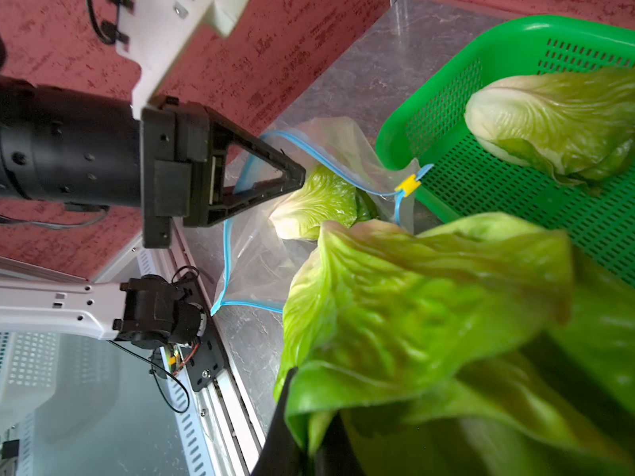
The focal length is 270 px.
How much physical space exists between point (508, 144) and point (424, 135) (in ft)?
0.35

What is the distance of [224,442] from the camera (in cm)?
38.5

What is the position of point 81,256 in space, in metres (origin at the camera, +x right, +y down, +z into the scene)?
(-0.560, 0.040, 0.593)

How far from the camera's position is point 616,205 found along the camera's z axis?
32.7cm

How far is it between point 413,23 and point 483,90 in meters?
0.31

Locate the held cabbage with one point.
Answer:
(439,330)

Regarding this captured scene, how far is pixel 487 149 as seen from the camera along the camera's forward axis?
39.0 cm

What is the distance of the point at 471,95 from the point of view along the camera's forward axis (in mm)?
380

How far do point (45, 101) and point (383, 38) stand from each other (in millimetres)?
636

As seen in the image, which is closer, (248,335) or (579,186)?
(579,186)

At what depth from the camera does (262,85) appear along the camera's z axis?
0.59 m

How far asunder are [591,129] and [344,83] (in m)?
0.42

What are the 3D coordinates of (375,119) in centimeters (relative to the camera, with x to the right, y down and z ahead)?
(10.6, -20.8, 50.6)

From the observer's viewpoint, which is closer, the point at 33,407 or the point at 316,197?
the point at 316,197

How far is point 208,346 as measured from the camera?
17.46 inches

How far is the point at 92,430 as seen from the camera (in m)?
0.47

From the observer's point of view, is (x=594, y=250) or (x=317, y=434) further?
(x=594, y=250)

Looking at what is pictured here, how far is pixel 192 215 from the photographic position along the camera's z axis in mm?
159
